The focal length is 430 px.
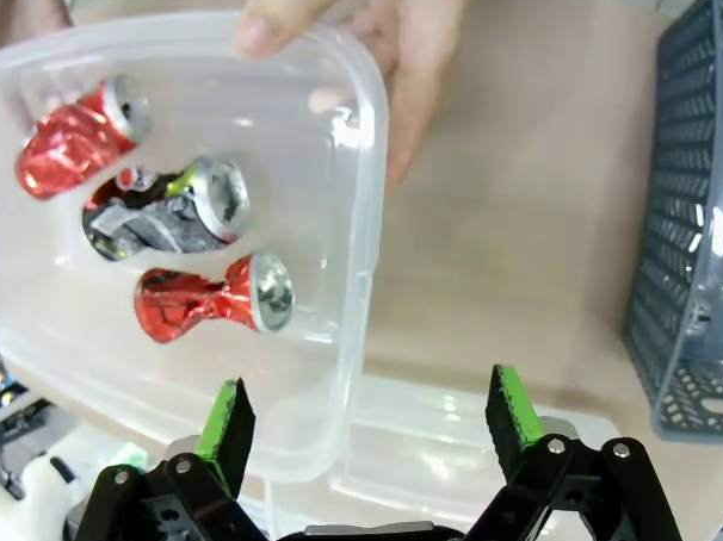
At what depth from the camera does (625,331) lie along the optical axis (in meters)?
0.32

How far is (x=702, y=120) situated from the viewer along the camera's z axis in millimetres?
189

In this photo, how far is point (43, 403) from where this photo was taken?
5.617 ft

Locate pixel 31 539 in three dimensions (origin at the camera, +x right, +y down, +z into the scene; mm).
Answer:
(-515, 416, 432)

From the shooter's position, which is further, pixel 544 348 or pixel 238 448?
pixel 544 348

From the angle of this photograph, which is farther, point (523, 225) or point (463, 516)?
point (463, 516)

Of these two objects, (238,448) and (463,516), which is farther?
(463,516)

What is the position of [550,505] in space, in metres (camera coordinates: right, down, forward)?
(0.044, 0.054, 0.083)

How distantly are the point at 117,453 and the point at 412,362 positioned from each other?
2.084 feet

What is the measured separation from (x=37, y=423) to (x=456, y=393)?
8.365 feet

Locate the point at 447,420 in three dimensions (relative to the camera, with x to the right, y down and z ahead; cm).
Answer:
(8.3, 14.2, 39.0)

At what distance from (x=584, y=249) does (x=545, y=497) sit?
28.5 centimetres

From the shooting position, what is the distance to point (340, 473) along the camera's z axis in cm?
44.3

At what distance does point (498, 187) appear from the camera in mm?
326

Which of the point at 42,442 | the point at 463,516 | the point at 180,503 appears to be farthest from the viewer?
the point at 42,442

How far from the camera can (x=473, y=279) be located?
1.153ft

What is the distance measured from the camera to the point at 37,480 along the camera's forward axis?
1.705 ft

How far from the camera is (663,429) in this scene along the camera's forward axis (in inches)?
8.63

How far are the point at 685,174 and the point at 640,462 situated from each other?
224mm

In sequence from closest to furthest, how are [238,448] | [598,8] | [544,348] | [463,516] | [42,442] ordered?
[238,448] < [598,8] < [544,348] < [463,516] < [42,442]

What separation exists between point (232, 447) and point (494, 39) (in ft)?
1.07

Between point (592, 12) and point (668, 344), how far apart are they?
25.4 cm

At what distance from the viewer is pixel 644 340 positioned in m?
0.27
